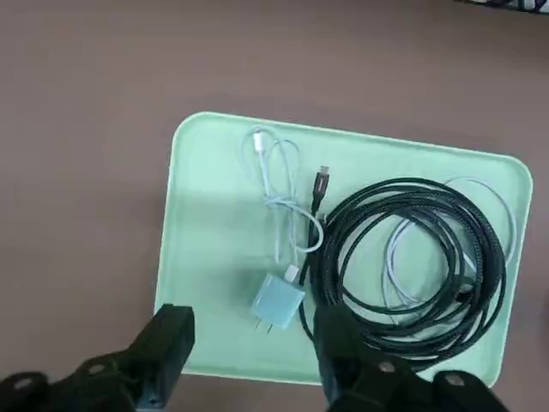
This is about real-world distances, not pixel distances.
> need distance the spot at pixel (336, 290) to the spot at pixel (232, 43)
27.0 centimetres
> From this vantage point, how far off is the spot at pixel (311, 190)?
34.3 centimetres
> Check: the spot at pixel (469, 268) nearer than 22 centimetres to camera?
no
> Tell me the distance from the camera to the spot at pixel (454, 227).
35.1 centimetres
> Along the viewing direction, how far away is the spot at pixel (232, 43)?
32.9 centimetres
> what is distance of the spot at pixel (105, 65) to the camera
32.2 centimetres
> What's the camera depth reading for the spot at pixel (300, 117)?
33.8 centimetres
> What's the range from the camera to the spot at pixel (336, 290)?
34.0 centimetres
